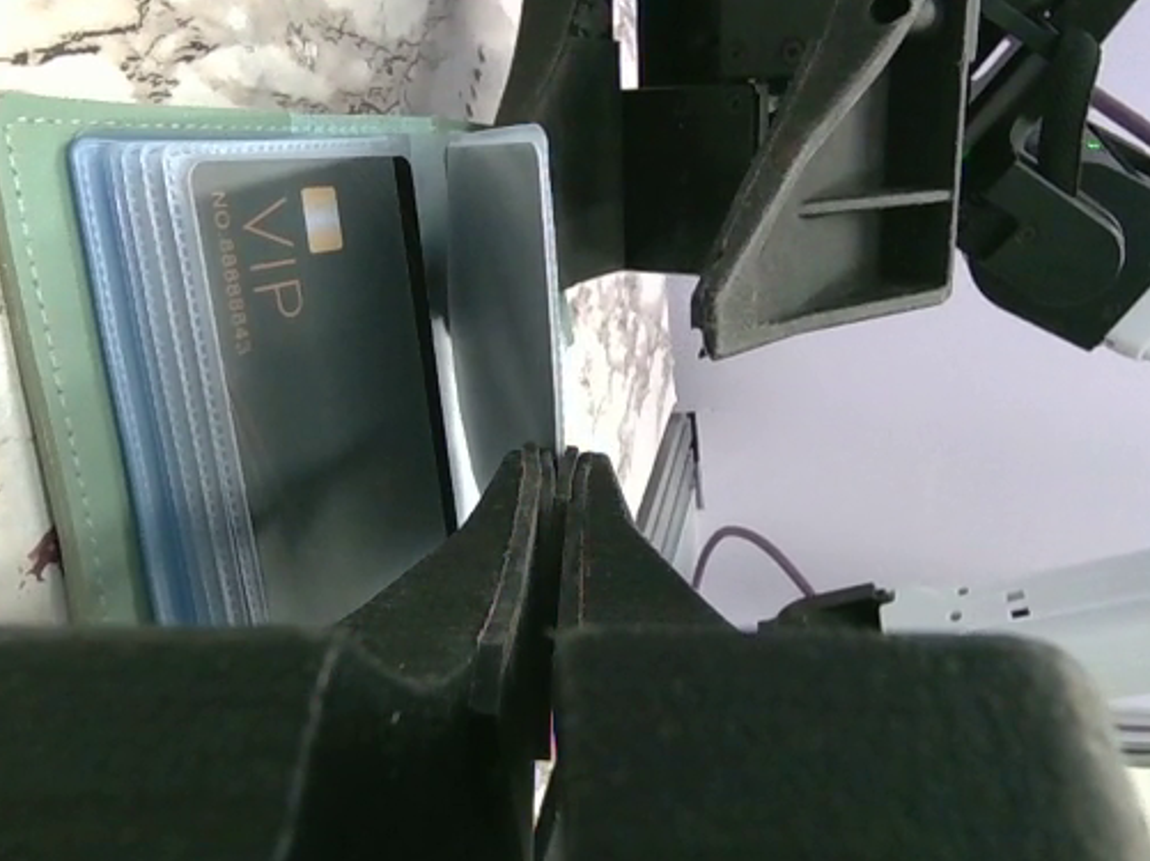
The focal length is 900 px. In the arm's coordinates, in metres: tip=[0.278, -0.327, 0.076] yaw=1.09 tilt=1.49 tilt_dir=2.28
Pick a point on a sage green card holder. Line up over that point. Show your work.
Sage green card holder: pixel (26, 134)
Spot straight below the gripper: (341, 480)
Error right in the image ≈ -0.056 m
Error up in the image ≈ 0.038 m
Image right, in the arm's axes = (cos(yaw), sin(yaw)) = (cos(1.09), sin(1.09)) = (0.462, 0.887)
Image up, in the arm's axes = (-sin(yaw), cos(yaw)) = (-0.887, 0.462)
Move = error right × image right + error up × image up = -0.056 × (0.462, 0.887) + 0.038 × (-0.887, 0.462) = (-0.060, -0.032) m
Goal = tip + move = (0.278, -0.327) + (-0.060, -0.032) = (0.218, -0.359) m
Length of the move = √((-0.060)² + (-0.032)²) = 0.068 m
Lined up before the move (within 0.02 m)? 0.068 ≥ 0.02, so no
